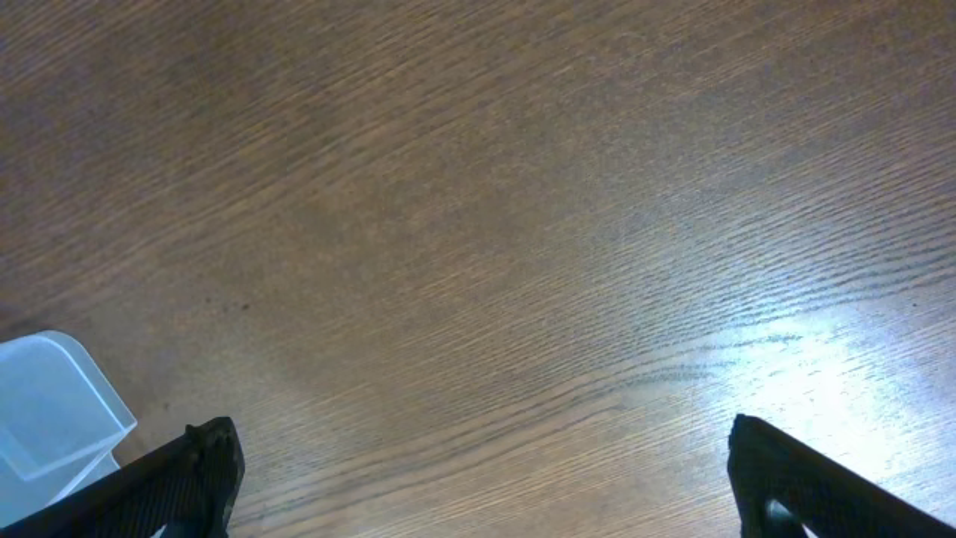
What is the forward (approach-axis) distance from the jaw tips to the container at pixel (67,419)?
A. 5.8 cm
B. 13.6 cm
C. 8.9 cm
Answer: B. 13.6 cm
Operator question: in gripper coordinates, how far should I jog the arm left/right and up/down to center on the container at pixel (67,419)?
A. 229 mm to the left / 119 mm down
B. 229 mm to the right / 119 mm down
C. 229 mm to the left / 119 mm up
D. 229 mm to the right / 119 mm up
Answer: A. 229 mm to the left / 119 mm down
